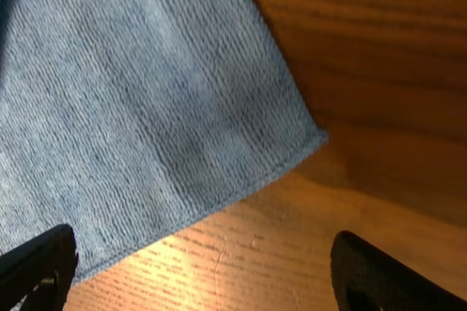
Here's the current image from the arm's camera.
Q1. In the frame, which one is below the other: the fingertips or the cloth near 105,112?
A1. In the frame, the fingertips are below the cloth near 105,112.

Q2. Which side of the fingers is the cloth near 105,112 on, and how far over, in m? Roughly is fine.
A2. Something like 0.04 metres to the left.

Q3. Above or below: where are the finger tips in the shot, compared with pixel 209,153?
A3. In the shot, the finger tips are below pixel 209,153.

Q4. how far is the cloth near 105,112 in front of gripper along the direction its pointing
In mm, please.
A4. 58 millimetres.

